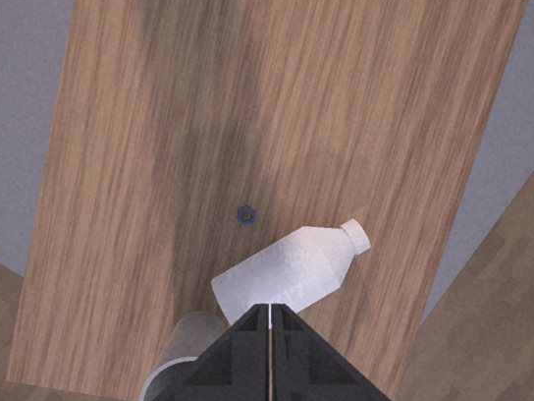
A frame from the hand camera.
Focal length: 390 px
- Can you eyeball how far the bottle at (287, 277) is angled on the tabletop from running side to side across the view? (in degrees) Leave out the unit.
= 29
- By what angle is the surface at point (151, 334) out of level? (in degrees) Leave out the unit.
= 0
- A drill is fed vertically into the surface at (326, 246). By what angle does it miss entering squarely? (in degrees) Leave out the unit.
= 44
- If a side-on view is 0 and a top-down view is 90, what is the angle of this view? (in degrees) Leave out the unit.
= 81
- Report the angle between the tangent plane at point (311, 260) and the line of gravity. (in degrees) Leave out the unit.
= 69
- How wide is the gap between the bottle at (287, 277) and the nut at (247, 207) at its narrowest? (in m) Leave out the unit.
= 0.027
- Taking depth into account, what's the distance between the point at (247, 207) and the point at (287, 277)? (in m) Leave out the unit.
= 0.078
